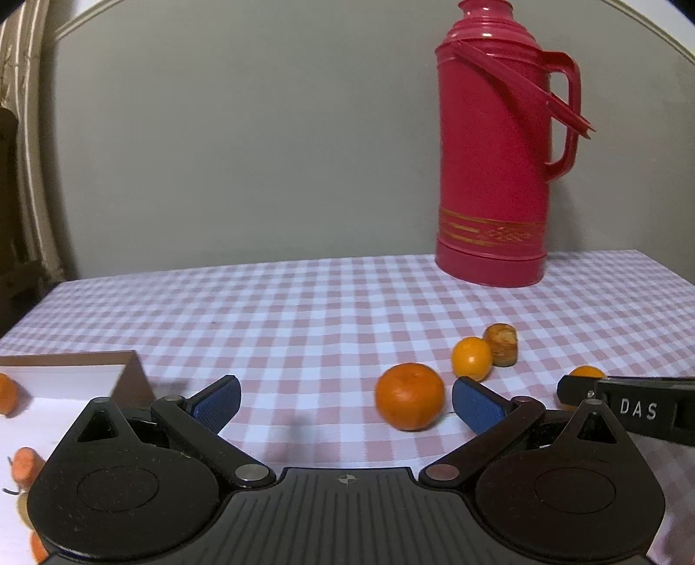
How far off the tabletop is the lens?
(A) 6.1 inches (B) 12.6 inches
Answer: A
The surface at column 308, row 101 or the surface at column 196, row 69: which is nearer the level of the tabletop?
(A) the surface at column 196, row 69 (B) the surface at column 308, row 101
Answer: B
